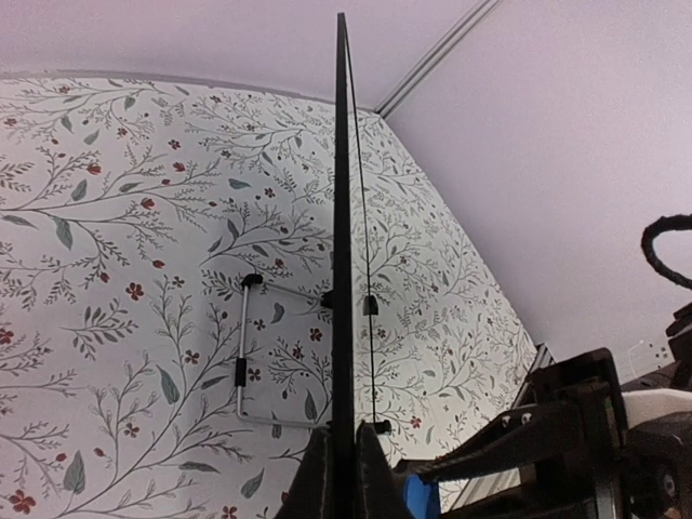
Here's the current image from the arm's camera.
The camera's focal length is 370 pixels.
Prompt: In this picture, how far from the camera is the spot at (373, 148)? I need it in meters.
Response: 0.76 m

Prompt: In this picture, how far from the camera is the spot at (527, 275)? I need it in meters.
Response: 0.79 m

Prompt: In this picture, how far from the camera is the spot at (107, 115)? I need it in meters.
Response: 0.37 m

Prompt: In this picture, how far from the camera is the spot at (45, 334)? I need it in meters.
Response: 0.22 m

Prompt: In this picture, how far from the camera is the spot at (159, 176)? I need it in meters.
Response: 0.38 m

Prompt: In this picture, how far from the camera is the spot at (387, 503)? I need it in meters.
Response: 0.06 m

